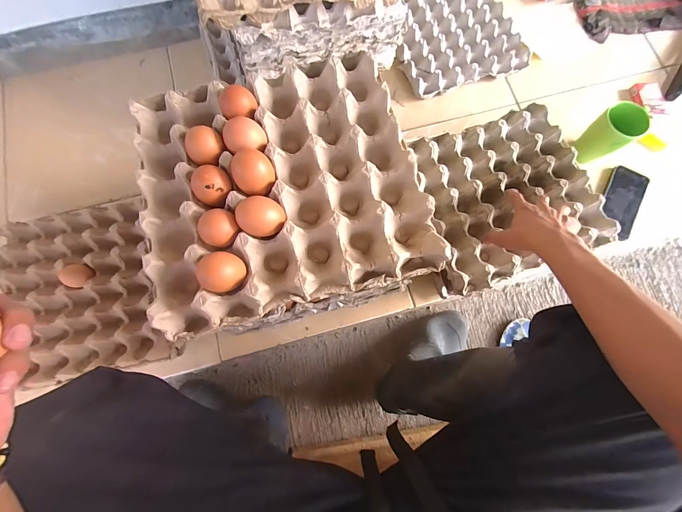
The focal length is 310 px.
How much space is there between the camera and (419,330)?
0.721m

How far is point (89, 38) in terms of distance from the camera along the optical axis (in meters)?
0.732

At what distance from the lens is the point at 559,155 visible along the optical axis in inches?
22.47

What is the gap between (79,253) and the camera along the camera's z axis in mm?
610

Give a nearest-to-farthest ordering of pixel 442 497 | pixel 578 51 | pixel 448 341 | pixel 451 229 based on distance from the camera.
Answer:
pixel 442 497 < pixel 451 229 < pixel 448 341 < pixel 578 51

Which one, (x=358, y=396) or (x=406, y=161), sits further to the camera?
(x=358, y=396)

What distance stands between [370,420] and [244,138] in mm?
627

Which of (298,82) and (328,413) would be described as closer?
(298,82)

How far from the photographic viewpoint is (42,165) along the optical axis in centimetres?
72.9

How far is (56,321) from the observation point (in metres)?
0.543

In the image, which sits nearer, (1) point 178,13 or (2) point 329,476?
(2) point 329,476

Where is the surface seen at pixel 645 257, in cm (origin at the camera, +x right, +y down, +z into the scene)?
(76.6, 0.4, 76.6)

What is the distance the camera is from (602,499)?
30.5 centimetres

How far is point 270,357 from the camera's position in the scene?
0.716 m

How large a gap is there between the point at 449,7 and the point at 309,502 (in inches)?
41.77

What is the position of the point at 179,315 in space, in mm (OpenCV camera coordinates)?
(-169, 62, 318)

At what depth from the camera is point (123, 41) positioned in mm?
764

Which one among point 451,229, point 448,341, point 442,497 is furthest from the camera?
point 448,341

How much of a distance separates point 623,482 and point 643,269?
681 millimetres

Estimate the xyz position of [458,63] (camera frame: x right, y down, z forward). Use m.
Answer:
(0.285, -0.468, 0.741)

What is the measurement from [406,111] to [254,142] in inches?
20.94

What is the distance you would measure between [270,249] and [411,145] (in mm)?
385

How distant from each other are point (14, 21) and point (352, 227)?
0.957 m
